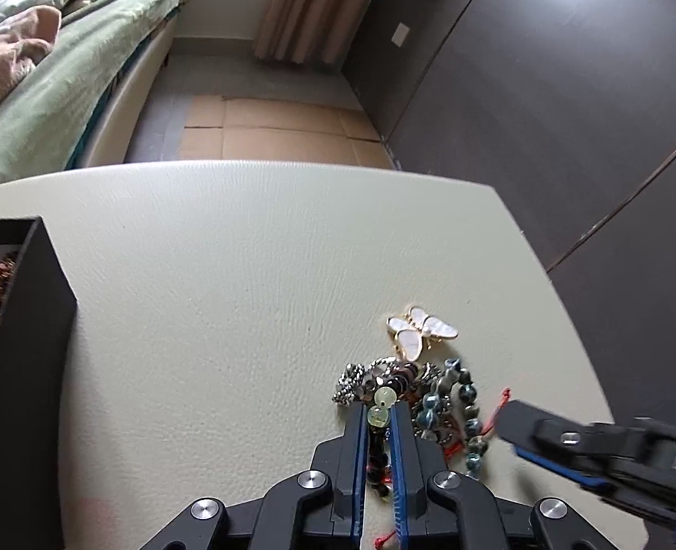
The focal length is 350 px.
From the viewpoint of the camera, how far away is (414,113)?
99.9 cm

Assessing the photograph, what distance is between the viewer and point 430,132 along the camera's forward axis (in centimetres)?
93.0

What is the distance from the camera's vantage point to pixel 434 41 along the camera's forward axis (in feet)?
2.887

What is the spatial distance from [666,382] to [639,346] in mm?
83

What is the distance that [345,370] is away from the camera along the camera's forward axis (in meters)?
0.156

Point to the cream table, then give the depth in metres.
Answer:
(239,269), 0.175 metres

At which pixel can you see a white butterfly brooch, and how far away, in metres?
(421, 332), 0.179 metres

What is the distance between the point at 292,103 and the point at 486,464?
1.300 metres

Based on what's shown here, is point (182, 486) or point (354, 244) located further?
point (354, 244)

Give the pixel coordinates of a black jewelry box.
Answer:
(19, 382)

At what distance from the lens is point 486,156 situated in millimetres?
739

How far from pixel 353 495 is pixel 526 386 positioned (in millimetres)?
164

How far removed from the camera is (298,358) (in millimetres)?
156

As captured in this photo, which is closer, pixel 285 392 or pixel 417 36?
pixel 285 392

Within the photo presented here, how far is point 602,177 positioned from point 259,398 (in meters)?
0.646

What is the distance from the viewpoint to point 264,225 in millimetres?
197

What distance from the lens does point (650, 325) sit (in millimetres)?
387

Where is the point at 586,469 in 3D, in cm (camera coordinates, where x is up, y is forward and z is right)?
(-6.5, 8.3, 8.6)

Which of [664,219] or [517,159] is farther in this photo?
[517,159]

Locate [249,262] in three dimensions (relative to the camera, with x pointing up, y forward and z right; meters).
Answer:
(0.007, 0.179, -0.047)
